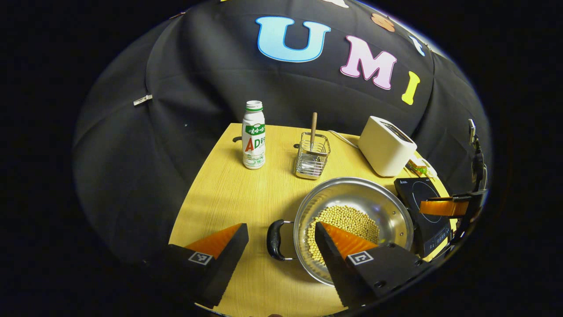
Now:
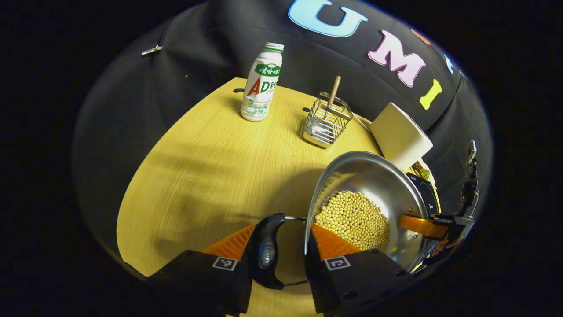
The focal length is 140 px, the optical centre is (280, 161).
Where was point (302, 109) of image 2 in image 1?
[293, 146]
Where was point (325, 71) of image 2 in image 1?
[307, 99]
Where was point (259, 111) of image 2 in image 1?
[257, 161]
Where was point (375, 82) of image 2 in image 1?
[354, 96]
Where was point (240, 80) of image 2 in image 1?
[236, 126]
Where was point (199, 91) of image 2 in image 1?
[201, 138]
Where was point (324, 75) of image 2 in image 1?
[307, 103]
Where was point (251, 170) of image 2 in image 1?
[261, 209]
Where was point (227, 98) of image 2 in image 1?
[229, 149]
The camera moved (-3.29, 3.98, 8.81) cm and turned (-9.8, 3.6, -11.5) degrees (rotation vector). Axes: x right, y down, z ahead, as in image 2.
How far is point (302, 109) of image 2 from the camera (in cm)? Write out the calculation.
Same point in image 1: (293, 146)
Lens distortion: too large to triangulate
Estimated depth ≈ 40.9 cm
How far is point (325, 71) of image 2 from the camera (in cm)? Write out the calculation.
Same point in image 1: (307, 99)
Lens distortion: too large to triangulate
Estimated depth ≈ 48.5 cm
